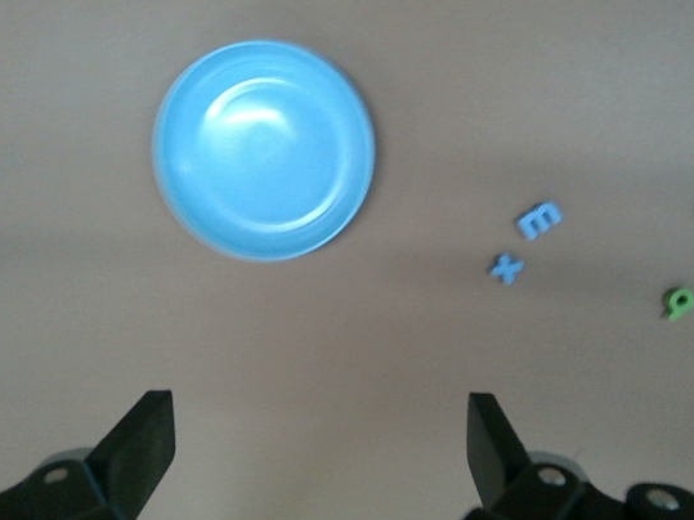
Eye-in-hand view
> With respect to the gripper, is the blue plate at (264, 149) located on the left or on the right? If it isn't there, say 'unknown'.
The answer is left.
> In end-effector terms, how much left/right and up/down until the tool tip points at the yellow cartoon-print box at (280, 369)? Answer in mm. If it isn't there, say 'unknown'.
unknown
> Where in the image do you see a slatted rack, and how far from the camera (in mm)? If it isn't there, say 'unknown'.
unknown
